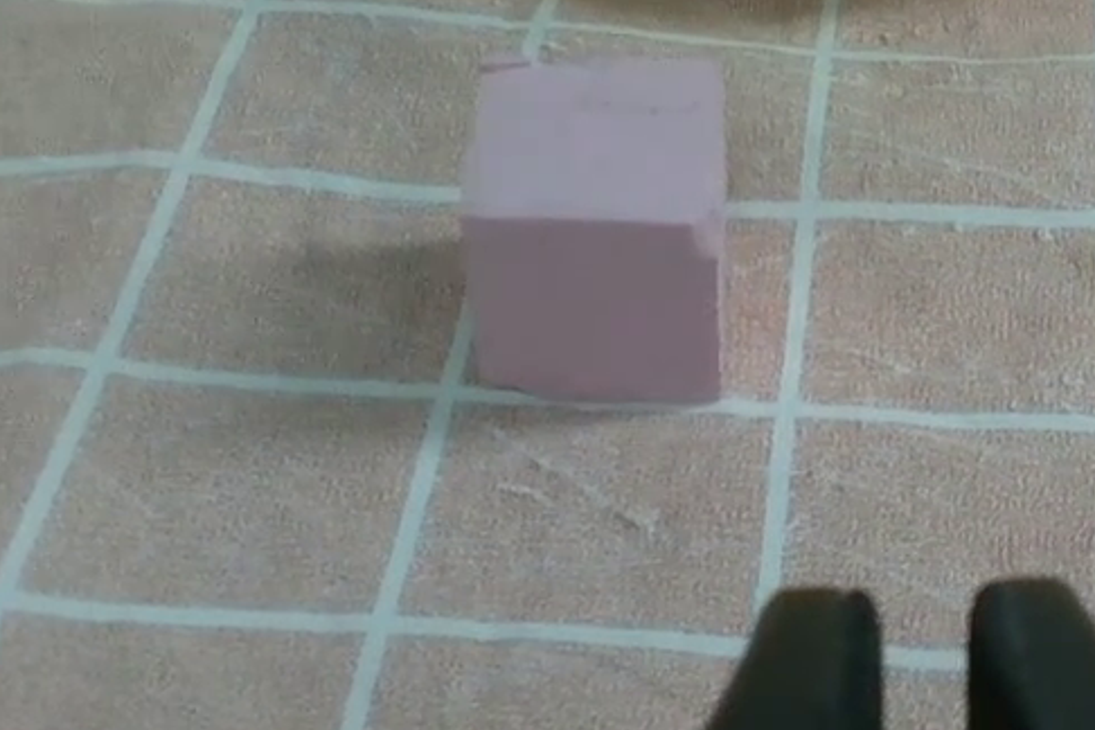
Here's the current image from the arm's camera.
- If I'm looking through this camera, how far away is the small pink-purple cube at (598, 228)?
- 262 millimeters
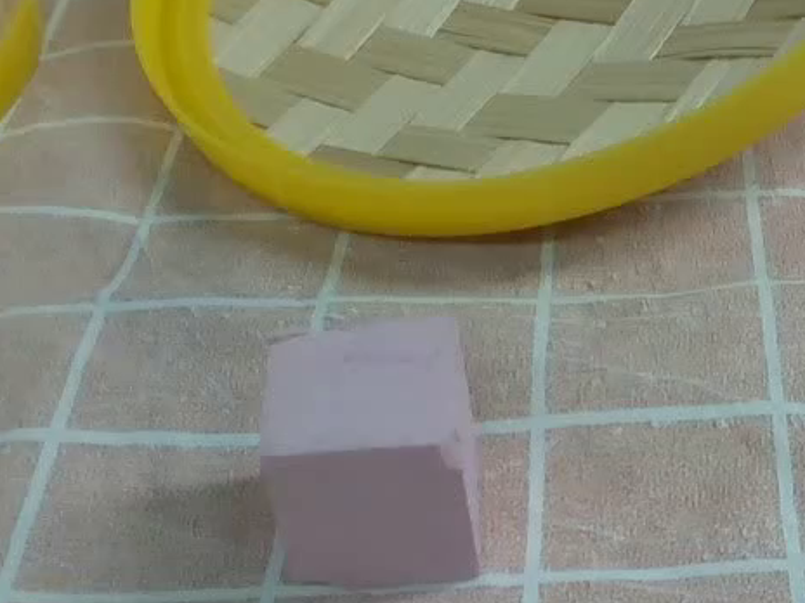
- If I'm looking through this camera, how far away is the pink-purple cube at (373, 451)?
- 261 millimeters
